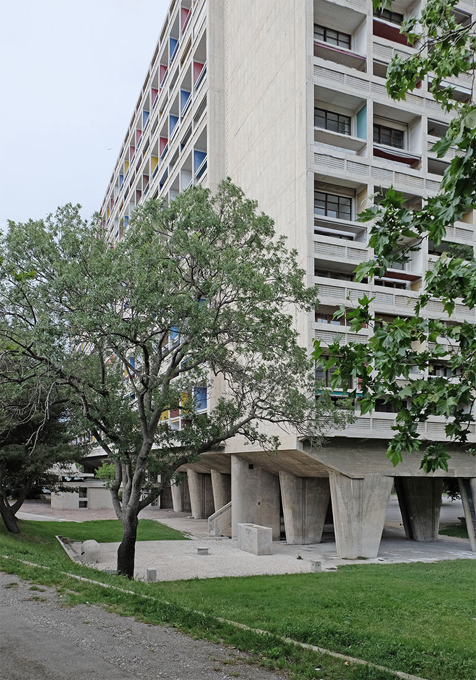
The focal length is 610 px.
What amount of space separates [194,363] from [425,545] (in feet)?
61.8

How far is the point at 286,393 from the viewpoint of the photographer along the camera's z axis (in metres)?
17.8

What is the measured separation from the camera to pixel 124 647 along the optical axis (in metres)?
8.20

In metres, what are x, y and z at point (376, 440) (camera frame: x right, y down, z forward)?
(5.81, 4.21, 25.58)

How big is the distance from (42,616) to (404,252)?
7.95 meters

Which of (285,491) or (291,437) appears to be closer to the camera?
(291,437)

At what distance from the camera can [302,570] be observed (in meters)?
22.1

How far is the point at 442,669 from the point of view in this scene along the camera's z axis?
7.75 m

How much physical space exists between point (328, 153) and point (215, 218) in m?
11.5

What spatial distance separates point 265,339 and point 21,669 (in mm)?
10110

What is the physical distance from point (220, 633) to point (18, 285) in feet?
30.6

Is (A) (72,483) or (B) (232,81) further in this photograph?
(A) (72,483)

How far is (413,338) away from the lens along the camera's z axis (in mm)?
7277

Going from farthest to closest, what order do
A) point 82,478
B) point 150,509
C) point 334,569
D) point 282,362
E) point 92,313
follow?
point 82,478, point 150,509, point 334,569, point 282,362, point 92,313

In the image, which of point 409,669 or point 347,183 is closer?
point 409,669

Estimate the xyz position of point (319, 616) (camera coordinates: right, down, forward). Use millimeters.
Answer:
(1624, 5547, 12234)

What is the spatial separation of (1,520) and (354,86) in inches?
1059

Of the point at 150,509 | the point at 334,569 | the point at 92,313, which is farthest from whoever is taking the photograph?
the point at 150,509

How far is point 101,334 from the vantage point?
1465cm

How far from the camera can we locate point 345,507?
2527 cm

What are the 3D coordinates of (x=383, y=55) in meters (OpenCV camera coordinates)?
(6.44, -12.60, 27.06)

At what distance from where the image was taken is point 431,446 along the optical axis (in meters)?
7.10

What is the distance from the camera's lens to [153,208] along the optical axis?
1648 centimetres
